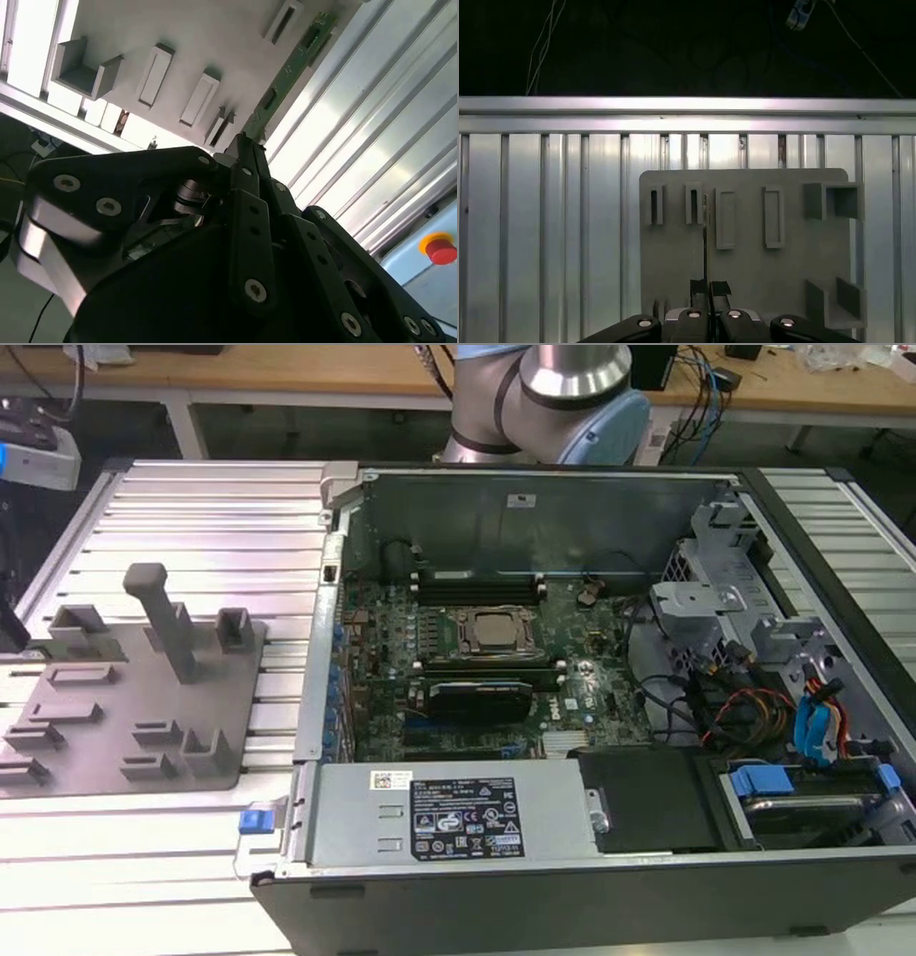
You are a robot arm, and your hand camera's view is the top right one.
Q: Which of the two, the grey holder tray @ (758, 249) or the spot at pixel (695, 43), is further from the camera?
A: the spot at pixel (695, 43)
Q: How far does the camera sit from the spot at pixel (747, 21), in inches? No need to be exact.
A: ~45 inches
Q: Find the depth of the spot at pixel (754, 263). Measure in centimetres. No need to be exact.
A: ~29 centimetres
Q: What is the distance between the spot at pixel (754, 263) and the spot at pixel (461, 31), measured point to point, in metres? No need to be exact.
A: ~1.41 metres
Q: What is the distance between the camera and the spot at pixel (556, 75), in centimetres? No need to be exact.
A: ~113 centimetres
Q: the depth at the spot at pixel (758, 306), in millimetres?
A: ~286 millimetres
